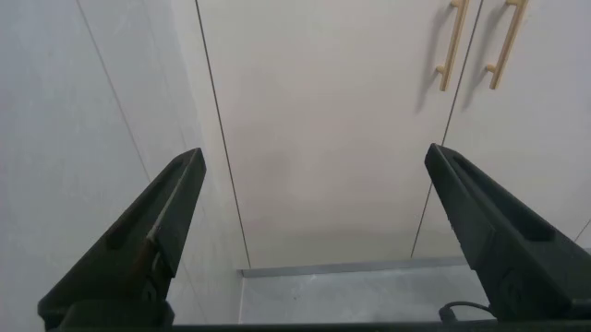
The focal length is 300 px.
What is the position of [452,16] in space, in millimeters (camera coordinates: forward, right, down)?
(397, 210, -207)

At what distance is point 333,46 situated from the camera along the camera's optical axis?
406 millimetres

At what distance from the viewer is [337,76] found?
0.43 m

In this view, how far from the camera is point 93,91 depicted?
21.5cm

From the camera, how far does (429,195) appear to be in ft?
2.06

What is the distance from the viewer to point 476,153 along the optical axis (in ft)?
1.89

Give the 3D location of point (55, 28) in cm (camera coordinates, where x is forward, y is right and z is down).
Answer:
(18.2, -14.8, -8.8)

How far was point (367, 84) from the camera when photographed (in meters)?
0.45

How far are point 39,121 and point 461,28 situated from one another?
47.6 cm

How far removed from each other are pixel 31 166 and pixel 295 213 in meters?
0.49

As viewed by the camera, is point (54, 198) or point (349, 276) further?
point (349, 276)

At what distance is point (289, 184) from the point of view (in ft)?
1.85

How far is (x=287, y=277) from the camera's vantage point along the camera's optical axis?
0.84 metres

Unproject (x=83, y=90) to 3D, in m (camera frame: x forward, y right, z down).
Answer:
(0.205, -0.147, -0.055)

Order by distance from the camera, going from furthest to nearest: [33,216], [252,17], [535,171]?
[535,171] → [252,17] → [33,216]

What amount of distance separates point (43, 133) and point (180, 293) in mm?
275

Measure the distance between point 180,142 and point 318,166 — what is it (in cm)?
25.0

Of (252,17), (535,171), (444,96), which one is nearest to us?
(252,17)

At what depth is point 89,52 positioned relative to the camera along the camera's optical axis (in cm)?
21.0

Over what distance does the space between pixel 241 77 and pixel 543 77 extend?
0.48 metres

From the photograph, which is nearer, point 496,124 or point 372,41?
point 372,41

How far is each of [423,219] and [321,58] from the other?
0.45m
